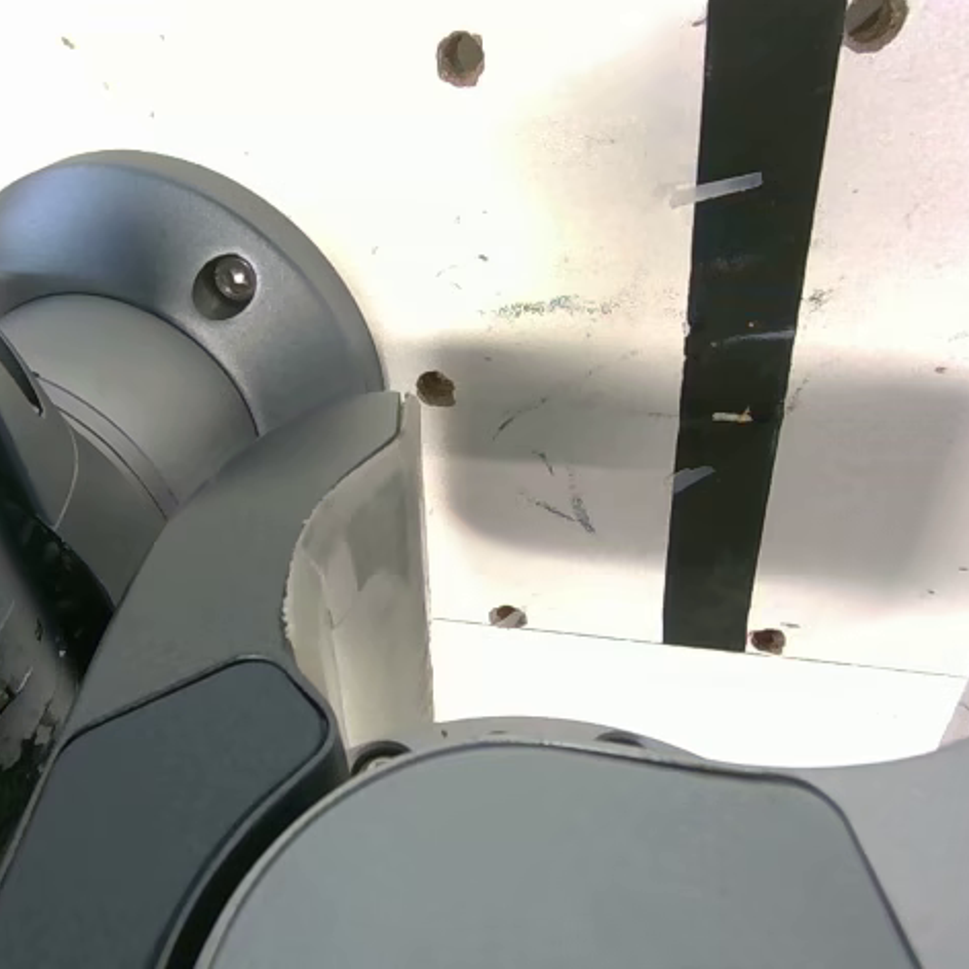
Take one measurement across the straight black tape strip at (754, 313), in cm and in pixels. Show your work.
True span ≈ 2.0 cm
Endpoints: (688, 305), (796, 319)
Span in pixels = √((796 - 688)² + (319 - 305)²) = 109 px
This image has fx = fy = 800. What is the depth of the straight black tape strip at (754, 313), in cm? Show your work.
Distance from the camera = focal length · true span / span in pixels = 800 · 2.0 / 109 = 14.7 cm
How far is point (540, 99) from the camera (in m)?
0.141
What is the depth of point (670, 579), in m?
0.197
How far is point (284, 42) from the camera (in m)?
0.147
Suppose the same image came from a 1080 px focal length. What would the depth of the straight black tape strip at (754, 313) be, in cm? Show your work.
Distance from the camera = focal length · true span / span in pixels = 1080 · 2.0 / 109 = 19.8 cm
